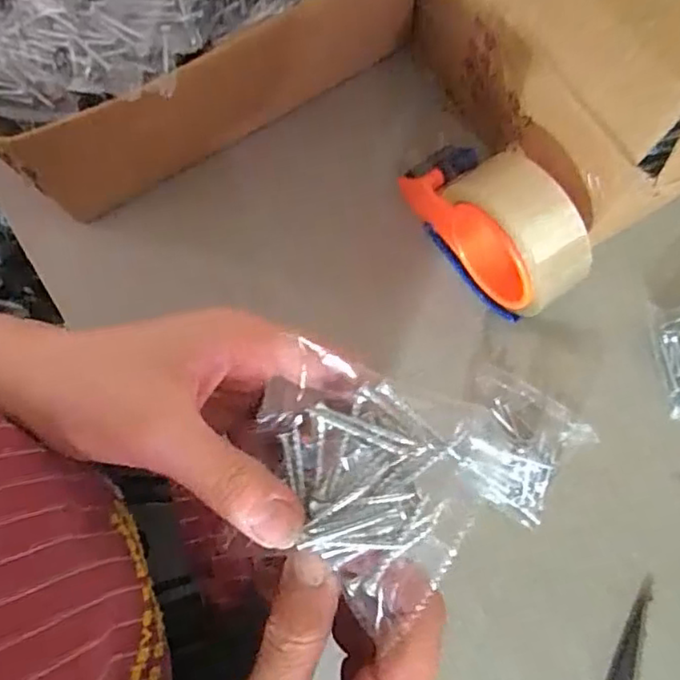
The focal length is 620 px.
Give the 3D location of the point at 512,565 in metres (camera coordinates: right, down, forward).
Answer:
(0.118, 0.154, 0.416)

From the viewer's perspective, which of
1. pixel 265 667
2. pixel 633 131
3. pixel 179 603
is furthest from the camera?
pixel 633 131

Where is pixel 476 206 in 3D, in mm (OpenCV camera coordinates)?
(86, -84, 387)

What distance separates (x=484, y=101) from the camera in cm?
43.6

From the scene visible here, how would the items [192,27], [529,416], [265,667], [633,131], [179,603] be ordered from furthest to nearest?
[529,416], [192,27], [633,131], [179,603], [265,667]

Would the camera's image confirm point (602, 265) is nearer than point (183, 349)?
No

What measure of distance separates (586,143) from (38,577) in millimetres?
357

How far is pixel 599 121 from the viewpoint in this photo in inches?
14.03

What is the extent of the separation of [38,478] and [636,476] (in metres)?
0.382

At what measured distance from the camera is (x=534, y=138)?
410 millimetres

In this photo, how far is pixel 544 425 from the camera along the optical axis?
0.416m

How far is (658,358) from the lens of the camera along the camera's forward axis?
44.0 cm

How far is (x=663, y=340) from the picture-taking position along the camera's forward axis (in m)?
0.433

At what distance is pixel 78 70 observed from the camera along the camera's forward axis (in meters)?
0.361

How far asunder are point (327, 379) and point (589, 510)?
0.279m

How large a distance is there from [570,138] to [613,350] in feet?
0.517

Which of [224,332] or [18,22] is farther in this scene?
[18,22]

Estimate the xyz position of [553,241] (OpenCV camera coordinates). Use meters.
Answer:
(0.133, -0.062, 0.383)

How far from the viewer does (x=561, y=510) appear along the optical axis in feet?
1.392

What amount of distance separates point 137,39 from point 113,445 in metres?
0.270

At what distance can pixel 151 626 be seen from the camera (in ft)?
0.756

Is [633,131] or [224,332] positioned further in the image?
[633,131]

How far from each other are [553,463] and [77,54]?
15.50 inches
